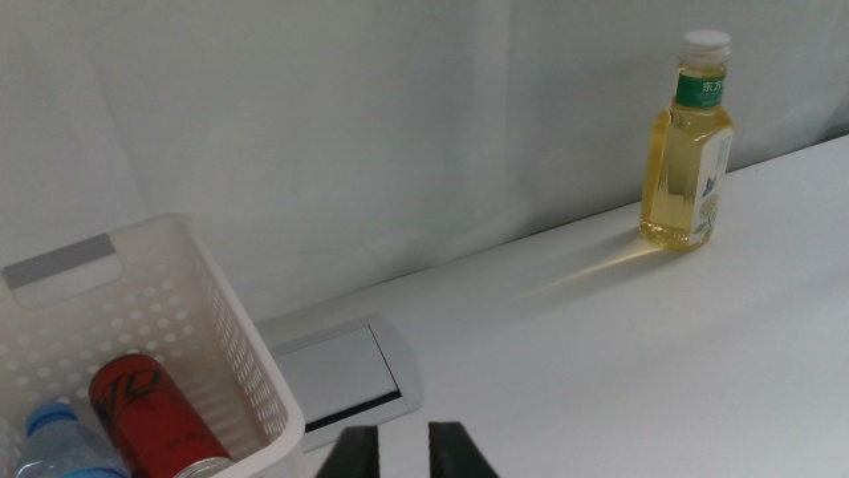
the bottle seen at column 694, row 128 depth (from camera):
50.0 centimeters
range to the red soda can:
37.2 centimeters
